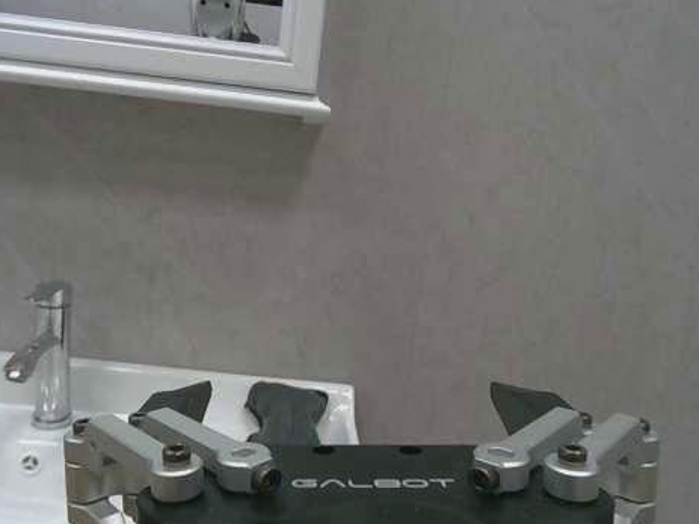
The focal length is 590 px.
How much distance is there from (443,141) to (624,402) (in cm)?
48.5

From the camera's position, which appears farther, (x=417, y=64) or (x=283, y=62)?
(x=417, y=64)

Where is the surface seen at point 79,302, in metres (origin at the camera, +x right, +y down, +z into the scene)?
(-0.381, 0.057, 0.810)

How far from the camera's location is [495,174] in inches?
33.10

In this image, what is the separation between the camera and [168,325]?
2.716ft

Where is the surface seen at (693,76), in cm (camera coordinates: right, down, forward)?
(48.8, -26.4, 84.8)

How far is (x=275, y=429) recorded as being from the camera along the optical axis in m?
0.735

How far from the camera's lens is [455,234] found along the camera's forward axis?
848mm

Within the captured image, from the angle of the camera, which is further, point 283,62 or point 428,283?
point 428,283

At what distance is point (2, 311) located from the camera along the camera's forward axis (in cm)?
80.2

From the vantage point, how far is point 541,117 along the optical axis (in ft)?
2.739

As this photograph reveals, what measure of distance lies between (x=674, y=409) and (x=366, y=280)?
522mm

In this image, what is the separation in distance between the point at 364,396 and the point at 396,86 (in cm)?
44.5

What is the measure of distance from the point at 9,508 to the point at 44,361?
0.591 feet

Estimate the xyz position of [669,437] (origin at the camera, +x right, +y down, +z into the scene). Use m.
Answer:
(0.491, 0.269, 0.922)

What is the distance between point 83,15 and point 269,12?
0.225m

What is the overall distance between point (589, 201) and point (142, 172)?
63.3 centimetres

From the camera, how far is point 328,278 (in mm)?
839

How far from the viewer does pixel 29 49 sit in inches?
25.44

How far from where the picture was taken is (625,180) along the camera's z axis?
0.861 metres

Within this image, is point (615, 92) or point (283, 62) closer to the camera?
point (283, 62)
